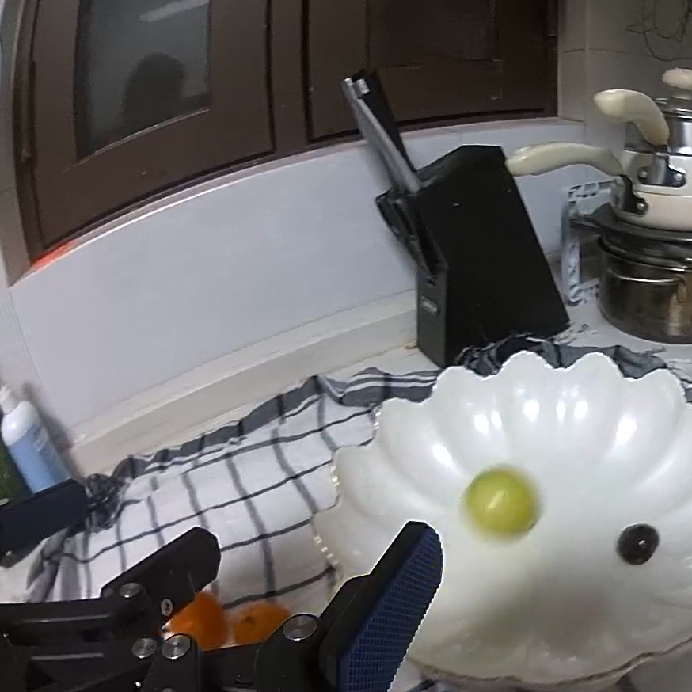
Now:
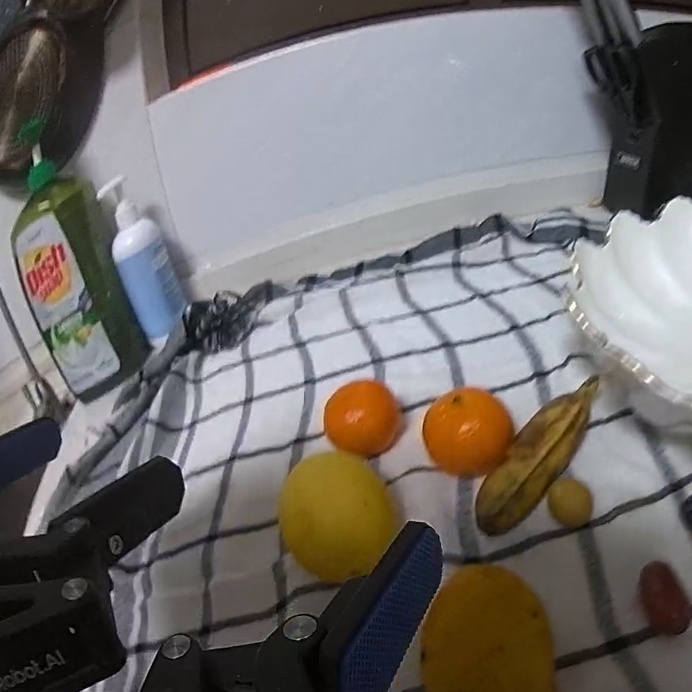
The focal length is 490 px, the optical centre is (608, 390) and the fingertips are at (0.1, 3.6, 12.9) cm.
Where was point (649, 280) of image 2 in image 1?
[420, 464]
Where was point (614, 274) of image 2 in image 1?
[381, 466]
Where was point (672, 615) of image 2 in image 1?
out of view
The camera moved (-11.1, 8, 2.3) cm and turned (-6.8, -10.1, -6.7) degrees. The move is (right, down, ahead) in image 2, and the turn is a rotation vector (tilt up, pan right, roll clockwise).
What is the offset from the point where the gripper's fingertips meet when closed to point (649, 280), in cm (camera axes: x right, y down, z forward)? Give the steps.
In image 1: (420, 464)
Lens distortion: too large to triangulate
Depth by eye ≈ 35.4 cm
Right of the camera ≈ 3.0 cm
Down from the camera ≈ -8.1 cm
Offset = (right, down, depth) − fingertips = (3.0, -8.1, 35.4) − (0.1, 3.6, 12.9) = (2.9, -11.7, 22.5) cm
Between the fingers? no
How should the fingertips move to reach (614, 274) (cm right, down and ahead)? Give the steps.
In image 1: (381, 466)
Lens distortion: too large to triangulate
Depth by eye ≈ 32.6 cm
Right of the camera ≈ 0.3 cm
Down from the camera ≈ -7.9 cm
Offset = (right, down, depth) − fingertips = (0.3, -7.9, 32.6) − (0.1, 3.6, 12.9) = (0.2, -11.5, 19.7) cm
Between the fingers? no
